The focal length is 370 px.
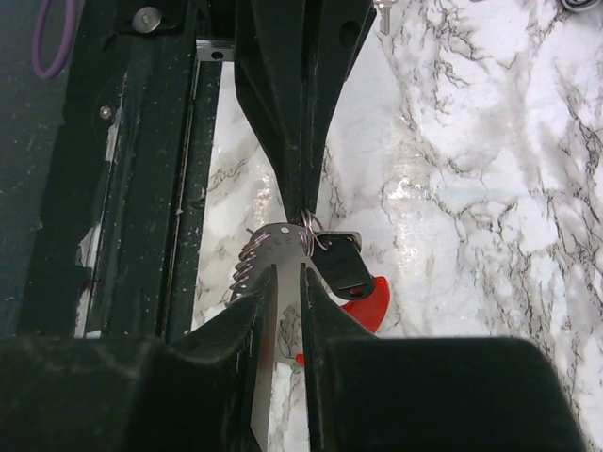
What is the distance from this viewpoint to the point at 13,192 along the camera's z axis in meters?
0.338

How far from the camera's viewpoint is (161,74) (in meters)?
0.349

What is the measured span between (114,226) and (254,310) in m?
0.267

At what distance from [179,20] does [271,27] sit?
284 mm

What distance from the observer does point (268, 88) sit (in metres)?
0.163

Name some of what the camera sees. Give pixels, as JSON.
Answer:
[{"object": "keyring", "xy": [343, 265]}]

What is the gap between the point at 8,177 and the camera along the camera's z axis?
342mm

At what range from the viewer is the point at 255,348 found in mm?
85

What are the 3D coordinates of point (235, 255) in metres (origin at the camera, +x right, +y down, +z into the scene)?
(-0.055, 0.022, 0.298)

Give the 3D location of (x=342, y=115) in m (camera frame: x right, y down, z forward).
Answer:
(0.033, -0.096, 0.314)

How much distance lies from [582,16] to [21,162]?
1.686 feet

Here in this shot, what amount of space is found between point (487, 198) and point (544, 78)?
0.376 ft

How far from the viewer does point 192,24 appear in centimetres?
35.9

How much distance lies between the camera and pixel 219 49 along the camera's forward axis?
0.179 m

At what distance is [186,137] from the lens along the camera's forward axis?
0.336 metres

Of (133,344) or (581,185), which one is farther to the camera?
(581,185)

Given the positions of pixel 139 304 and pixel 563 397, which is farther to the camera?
pixel 139 304

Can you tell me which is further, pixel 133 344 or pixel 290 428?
pixel 290 428
